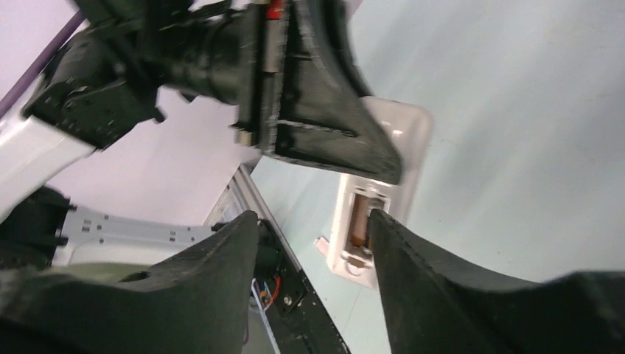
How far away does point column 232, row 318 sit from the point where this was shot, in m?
About 0.100 m
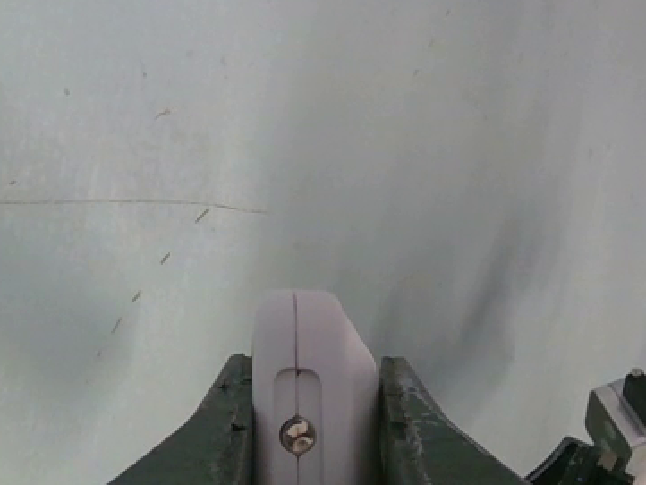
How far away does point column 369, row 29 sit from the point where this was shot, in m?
About 0.297 m
